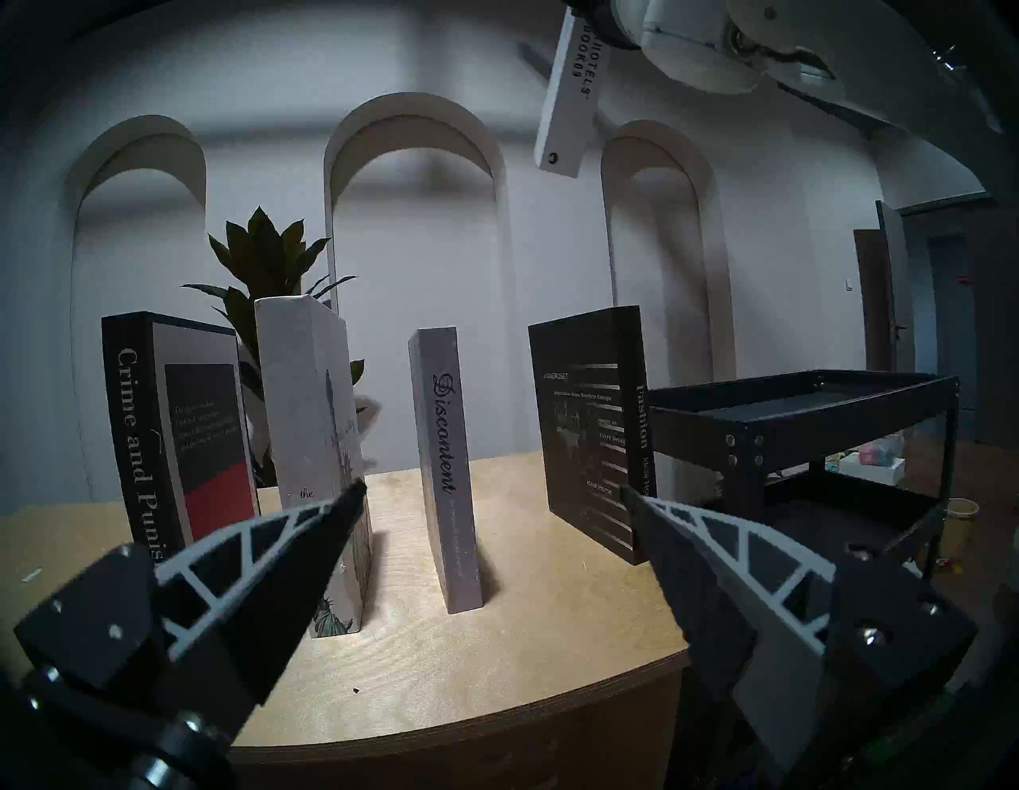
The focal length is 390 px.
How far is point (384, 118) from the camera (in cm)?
170.6
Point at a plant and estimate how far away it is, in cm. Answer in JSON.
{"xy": [270, 261], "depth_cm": 120.4}
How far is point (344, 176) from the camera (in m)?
1.69
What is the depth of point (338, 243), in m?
1.70
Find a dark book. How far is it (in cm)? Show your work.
Position in the image: (589, 358)
Endpoints: (583, 314), (610, 549)
Apparent span = √((610 - 583)² + (549 - 314)²) = 237 px
Real span ≈ 24.8 cm
Distance = focal length × real span / apparent span = 390 × 24.8 / 237 = 40.8 cm
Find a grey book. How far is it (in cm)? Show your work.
Position in the image: (433, 347)
Endpoints: (431, 328), (458, 611)
Apparent span = √((458 - 431)² + (611 - 328)²) = 284 px
Real span ≈ 23.8 cm
Distance = focal length × real span / apparent span = 390 × 23.8 / 284 = 32.7 cm
